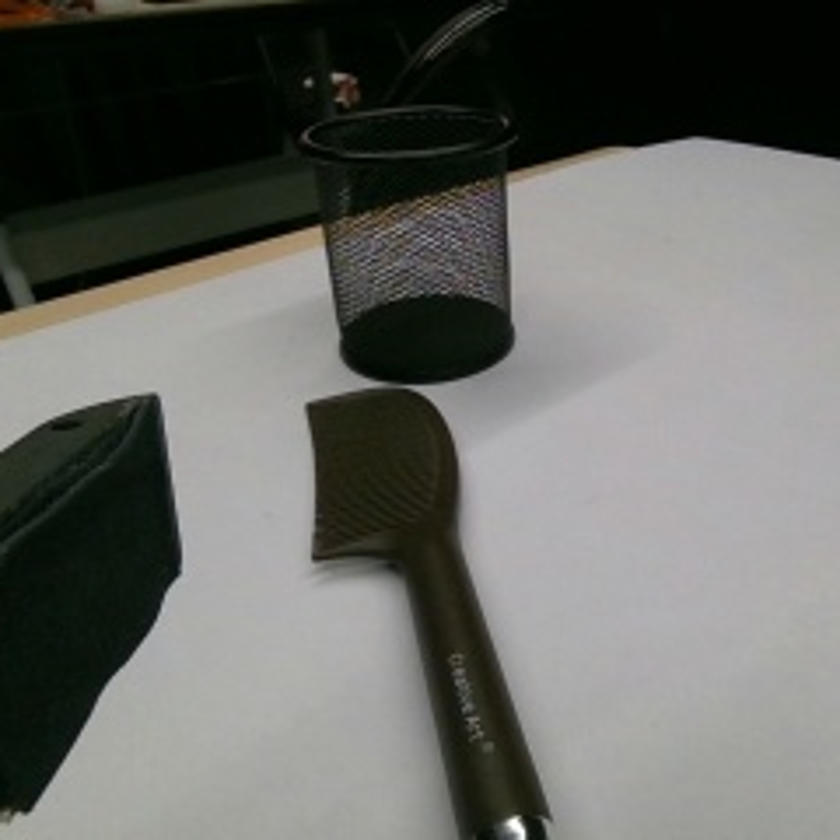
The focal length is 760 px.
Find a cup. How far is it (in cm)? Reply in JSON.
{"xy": [407, 162], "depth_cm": 28.0}
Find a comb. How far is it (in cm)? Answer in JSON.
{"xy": [383, 439], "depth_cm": 28.2}
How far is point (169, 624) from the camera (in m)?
0.216
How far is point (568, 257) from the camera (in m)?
0.455
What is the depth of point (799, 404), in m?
0.308
